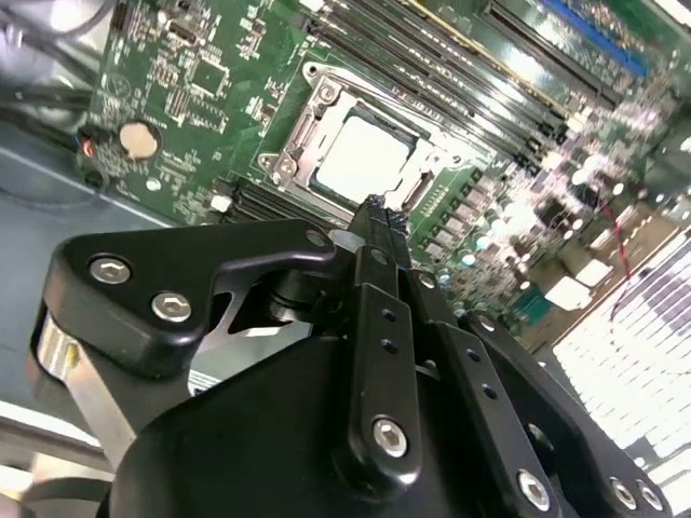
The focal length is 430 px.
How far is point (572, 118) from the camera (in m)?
0.215
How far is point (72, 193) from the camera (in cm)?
23.9
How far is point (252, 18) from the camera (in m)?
0.208
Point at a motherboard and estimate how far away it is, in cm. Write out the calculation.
Location: (495, 118)
Edges: (79, 161), (648, 161)
Size in pixels = 648 - 79 = 569 px
Actual size ~ 33.0 cm
Distance from the camera = focal length * actual size / size in pixels = 430 * 33.0 / 569 = 24.9 cm
